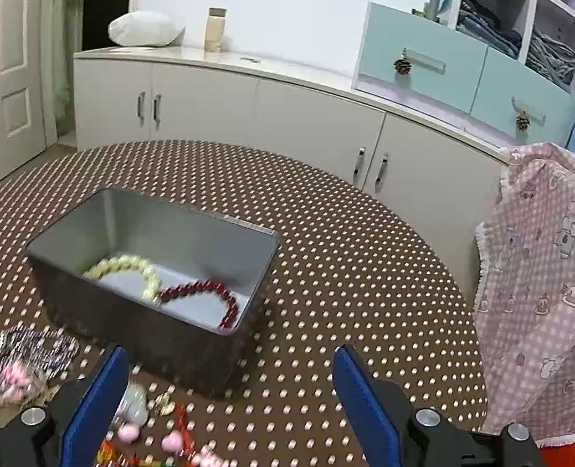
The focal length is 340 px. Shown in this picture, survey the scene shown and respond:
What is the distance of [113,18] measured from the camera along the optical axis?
5.706ft

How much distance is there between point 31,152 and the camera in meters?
1.752

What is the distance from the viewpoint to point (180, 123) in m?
1.058

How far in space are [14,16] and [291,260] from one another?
2166 mm

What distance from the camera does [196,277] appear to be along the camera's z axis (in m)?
0.261

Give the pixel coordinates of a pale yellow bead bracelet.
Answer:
(129, 265)

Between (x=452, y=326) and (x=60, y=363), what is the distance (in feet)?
1.046

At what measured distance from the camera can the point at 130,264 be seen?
25.4 centimetres

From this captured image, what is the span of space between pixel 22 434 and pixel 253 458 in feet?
0.473

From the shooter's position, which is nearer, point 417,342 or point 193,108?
point 417,342

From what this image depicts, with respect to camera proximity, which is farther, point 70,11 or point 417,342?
point 70,11

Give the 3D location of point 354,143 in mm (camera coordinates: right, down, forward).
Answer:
(198, -258, 949)

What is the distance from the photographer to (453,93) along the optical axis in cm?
88.2

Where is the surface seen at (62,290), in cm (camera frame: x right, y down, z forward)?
(-12.9, 3.2, 16.6)

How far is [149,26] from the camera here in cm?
115.7

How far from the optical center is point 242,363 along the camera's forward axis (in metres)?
0.213

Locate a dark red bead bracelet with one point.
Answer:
(203, 296)

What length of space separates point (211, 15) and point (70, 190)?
3.802 ft

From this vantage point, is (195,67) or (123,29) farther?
(123,29)
